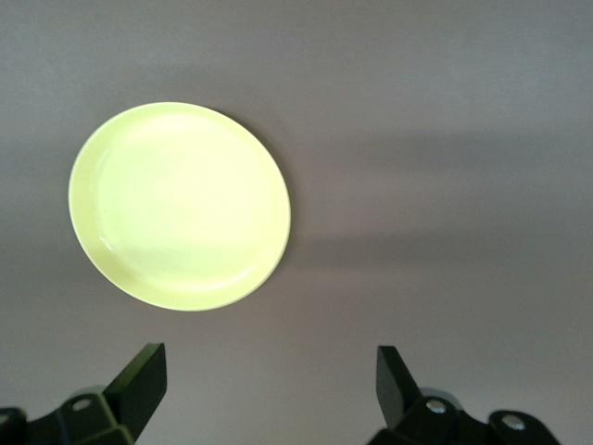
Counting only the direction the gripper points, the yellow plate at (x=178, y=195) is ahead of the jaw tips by 158 mm.
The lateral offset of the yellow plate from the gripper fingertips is 93 mm to the left.
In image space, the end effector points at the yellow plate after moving up.
